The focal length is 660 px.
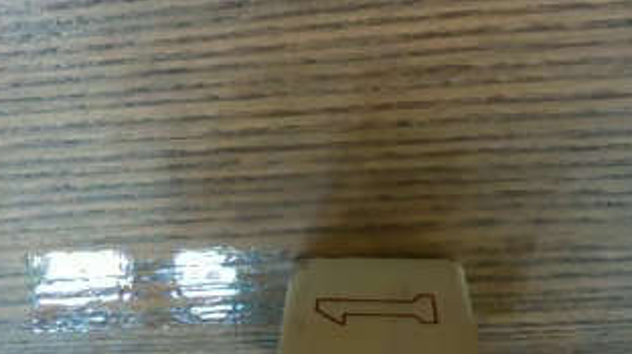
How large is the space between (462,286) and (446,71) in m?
0.036

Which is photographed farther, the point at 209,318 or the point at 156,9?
the point at 209,318

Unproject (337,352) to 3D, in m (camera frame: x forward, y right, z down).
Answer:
(0.095, 0.003, 0.025)

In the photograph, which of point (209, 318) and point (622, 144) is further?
point (209, 318)

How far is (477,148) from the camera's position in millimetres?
105

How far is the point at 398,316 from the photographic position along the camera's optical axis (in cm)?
10.1

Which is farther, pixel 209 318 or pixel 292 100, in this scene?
pixel 209 318

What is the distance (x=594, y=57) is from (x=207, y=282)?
76 mm

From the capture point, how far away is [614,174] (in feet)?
0.348

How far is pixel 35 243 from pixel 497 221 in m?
0.081

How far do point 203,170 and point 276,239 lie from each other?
1.8 centimetres

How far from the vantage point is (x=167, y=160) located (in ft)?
0.360

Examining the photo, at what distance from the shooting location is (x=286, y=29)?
0.323ft

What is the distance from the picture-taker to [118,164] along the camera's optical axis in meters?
0.111

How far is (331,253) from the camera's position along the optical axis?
11.6cm

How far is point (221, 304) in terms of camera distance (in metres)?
0.123

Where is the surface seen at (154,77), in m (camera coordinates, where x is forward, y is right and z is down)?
(0.103, -0.025, -0.015)

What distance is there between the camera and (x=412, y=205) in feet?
0.363

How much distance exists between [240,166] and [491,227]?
0.044 meters

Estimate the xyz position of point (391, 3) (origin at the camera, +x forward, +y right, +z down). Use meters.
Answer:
(0.096, 0.011, -0.026)

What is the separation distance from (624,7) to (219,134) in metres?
0.065
